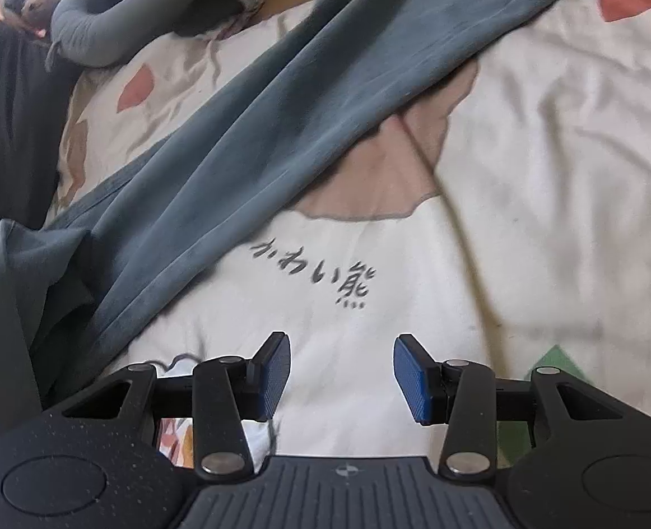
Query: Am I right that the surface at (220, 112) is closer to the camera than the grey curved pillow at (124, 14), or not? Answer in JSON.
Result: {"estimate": true}
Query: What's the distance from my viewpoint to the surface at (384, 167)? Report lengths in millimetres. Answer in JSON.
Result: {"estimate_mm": 244}
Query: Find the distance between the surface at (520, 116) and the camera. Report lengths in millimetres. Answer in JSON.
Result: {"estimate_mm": 205}
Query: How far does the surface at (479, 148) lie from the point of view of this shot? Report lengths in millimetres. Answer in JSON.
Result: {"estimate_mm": 213}
